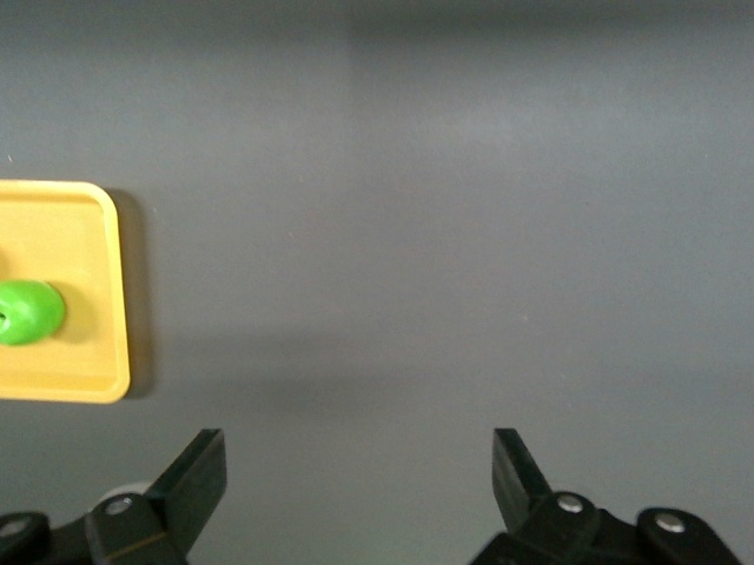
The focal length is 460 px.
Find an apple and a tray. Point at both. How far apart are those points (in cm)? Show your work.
Apple: at (25, 312), depth ≈ 50.6 cm
Tray: at (72, 234), depth ≈ 54.8 cm
Difference in the image plane ≈ 9.5 cm
Depth difference = 54.8 − 50.6 = 4.2 cm
Total distance = √(difference in the image plane² + depth difference²) = √(9.5² + 4.2²) = 10.4 cm
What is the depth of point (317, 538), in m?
0.607
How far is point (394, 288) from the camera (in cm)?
53.9
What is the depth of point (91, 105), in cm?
52.0
